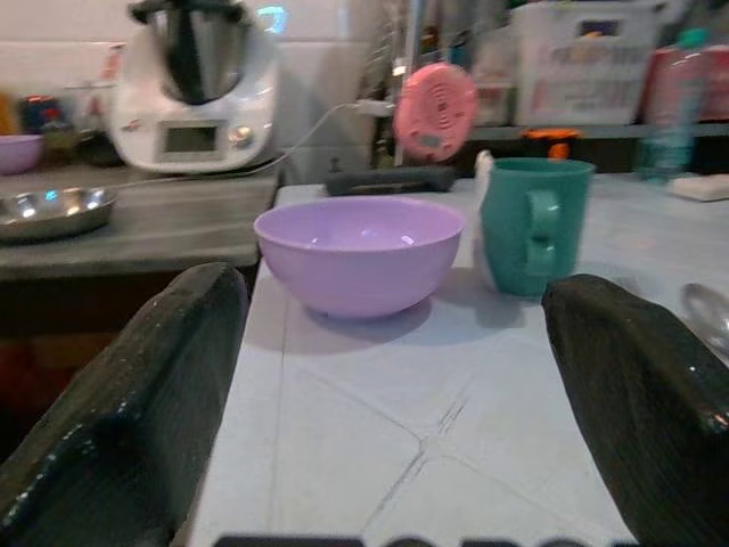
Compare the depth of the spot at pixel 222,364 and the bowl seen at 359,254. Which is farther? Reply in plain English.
Between the spot at pixel 222,364 and the bowl seen at 359,254, the greater distance from the camera belongs to the bowl seen at 359,254.
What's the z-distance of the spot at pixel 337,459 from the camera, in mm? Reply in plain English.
The distance between the lens and the spot at pixel 337,459 is 206 millimetres.
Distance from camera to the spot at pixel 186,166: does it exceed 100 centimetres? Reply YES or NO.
NO.
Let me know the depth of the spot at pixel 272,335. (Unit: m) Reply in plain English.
In camera coordinates, the spot at pixel 272,335 has a depth of 0.315 metres.
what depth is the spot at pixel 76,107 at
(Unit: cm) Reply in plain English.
From where the picture was taken, the spot at pixel 76,107 is about 102.2 centimetres away.
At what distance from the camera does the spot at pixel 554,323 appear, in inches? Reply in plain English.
The spot at pixel 554,323 sits 3.9 inches from the camera.
